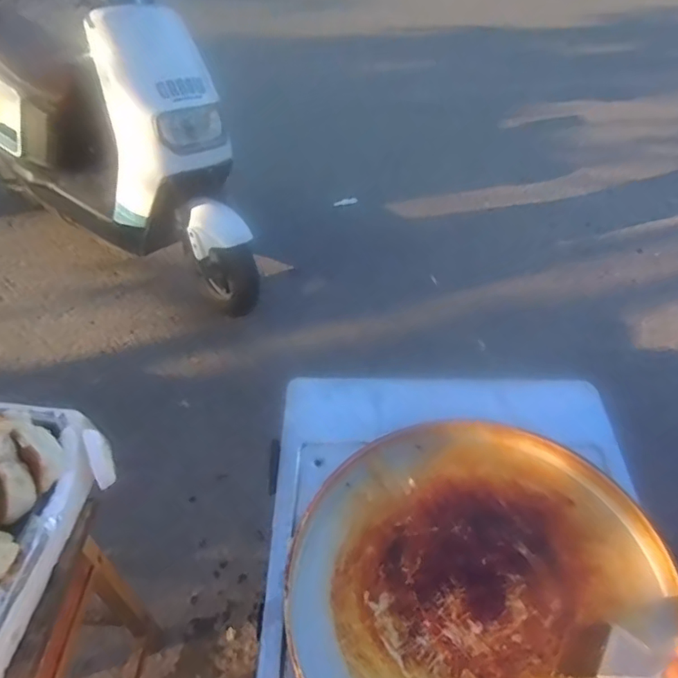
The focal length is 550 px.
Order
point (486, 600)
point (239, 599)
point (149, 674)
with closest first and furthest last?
point (486, 600) < point (149, 674) < point (239, 599)

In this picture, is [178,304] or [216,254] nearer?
[216,254]

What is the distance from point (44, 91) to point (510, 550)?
225.0cm

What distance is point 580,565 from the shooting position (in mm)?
784

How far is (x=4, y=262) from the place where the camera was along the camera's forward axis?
2407 millimetres

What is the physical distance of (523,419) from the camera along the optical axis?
1048 millimetres

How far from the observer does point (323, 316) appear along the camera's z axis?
2.202 metres

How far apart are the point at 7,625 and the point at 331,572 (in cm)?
42.7

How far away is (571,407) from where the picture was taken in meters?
1.024

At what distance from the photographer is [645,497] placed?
1.543m

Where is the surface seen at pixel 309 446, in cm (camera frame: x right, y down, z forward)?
(-5.0, 19.8, 100.4)

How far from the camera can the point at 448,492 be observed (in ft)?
2.882

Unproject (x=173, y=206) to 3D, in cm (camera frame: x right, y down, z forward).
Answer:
(-56.8, -45.5, 202.8)

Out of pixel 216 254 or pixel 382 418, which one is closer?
pixel 382 418

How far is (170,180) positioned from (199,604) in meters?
1.337

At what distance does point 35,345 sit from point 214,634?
1277mm

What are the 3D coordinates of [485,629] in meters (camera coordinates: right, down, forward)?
(0.204, 0.405, 0.727)

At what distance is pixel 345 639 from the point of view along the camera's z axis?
2.365 feet

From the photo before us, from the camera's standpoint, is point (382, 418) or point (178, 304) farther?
point (178, 304)

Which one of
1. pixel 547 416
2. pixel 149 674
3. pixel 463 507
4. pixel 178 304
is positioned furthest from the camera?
pixel 178 304

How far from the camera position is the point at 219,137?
6.607 feet

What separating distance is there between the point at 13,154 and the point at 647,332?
2.553 metres

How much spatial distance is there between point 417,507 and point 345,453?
0.183 m
